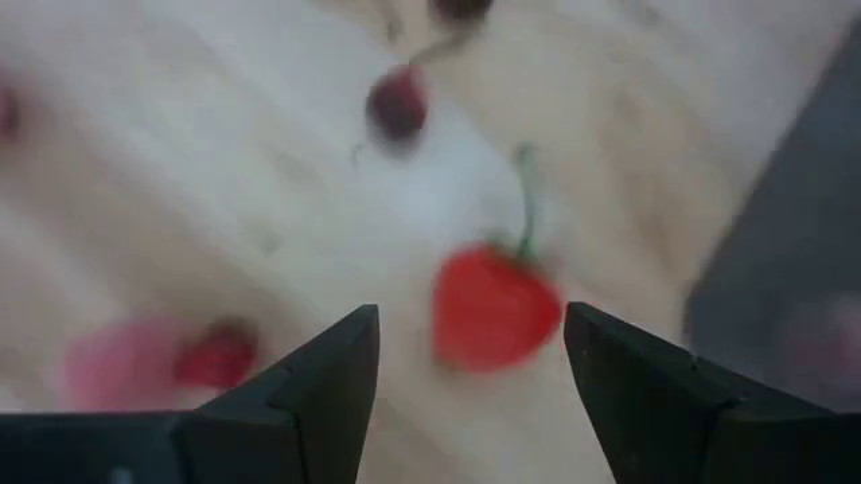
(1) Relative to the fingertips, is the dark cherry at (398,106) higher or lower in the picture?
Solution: higher
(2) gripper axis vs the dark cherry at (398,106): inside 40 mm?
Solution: no
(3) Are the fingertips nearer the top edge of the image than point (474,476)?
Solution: yes
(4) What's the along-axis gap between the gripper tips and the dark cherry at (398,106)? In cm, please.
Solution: 5.6 cm
